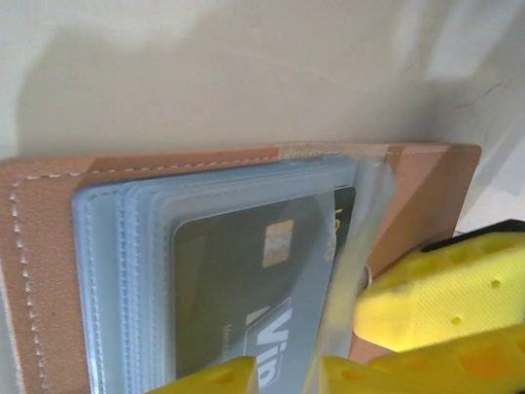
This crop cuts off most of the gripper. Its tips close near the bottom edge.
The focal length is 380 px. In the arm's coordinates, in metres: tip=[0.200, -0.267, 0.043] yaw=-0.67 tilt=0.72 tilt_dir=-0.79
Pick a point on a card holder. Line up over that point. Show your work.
Card holder: pixel (38, 292)
Going straight down, the gripper lands at: (257, 347)
Gap right in the picture ~ -0.040 m
Gap up in the picture ~ 0.034 m
Picture right, in the arm's axes = (cos(yaw), sin(yaw)) = (cos(-0.67), sin(-0.67)) = (0.784, -0.621)
Picture up, in the arm's axes = (-sin(yaw), cos(yaw)) = (0.621, 0.784)
Move = gap right * picture right + gap up * picture up = -0.040 * (0.784, -0.621) + 0.034 * (0.621, 0.784) = (-0.010, 0.051) m
New position = tip + move = (0.200, -0.267) + (-0.010, 0.051) = (0.190, -0.216) m
Length of the move = sqrt((-0.010)**2 + 0.051**2) = 0.052 m
Lined up before moving (within 0.02 m)? 0.052 >= 0.02, so no
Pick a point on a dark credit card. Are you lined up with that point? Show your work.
Dark credit card: pixel (232, 292)
Going straight down, the gripper lands at: (257, 347)
Gap right in the picture ~ -0.005 m
Gap up in the picture ~ 0.021 m
Picture right, in the arm's axes = (cos(yaw), sin(yaw)) = (cos(-0.67), sin(-0.67)) = (0.784, -0.621)
Picture up, in the arm's axes = (-sin(yaw), cos(yaw)) = (0.621, 0.784)
Move = gap right * picture right + gap up * picture up = -0.005 * (0.784, -0.621) + 0.021 * (0.621, 0.784) = (0.009, 0.020) m
New position = tip + move = (0.200, -0.267) + (0.009, 0.020) = (0.209, -0.247) m
Length of the move = sqrt(0.009**2 + 0.020**2) = 0.022 m
Lined up (within 0.02 m)? 0.022 >= 0.02, so no
